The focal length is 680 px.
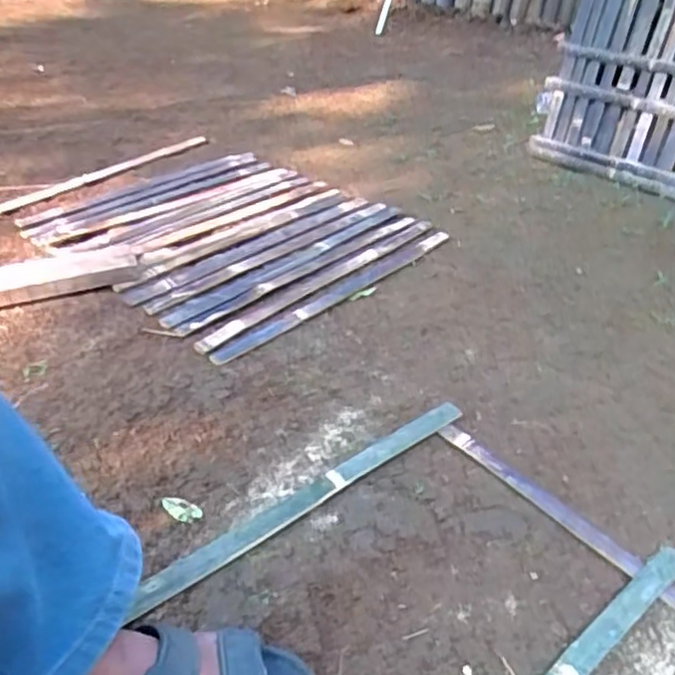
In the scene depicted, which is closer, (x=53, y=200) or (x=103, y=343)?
(x=103, y=343)

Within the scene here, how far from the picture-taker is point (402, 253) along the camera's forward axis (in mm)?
1419

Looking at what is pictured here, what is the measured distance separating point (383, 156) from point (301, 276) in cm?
72.0

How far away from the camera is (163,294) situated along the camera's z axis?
1243 mm

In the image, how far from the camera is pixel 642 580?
0.78 metres

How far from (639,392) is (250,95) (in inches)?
67.02

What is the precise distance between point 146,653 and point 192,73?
7.851 feet

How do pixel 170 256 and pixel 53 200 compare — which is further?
pixel 53 200

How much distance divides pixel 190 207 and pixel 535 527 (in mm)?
1073

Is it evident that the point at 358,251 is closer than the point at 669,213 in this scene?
Yes

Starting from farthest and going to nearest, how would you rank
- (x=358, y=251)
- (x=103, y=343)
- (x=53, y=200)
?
(x=53, y=200) > (x=358, y=251) > (x=103, y=343)

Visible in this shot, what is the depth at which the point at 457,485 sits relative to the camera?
901mm

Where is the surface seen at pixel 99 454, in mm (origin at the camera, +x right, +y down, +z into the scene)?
(-318, 156, 904)

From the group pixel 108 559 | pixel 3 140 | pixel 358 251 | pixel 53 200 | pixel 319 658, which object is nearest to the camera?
pixel 108 559

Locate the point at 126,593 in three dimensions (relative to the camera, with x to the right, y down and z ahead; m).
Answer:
(-0.177, 0.216, 0.570)

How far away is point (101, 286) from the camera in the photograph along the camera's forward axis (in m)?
1.23

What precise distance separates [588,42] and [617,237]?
63.6cm

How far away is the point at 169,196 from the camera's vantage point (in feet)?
5.31

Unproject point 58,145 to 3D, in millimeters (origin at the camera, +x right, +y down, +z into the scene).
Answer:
(-787, -540, 1908)

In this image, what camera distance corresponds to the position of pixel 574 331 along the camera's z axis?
1.23 m

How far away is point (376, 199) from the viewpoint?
5.564 ft

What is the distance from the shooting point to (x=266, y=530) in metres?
0.81

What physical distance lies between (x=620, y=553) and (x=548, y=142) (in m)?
1.44
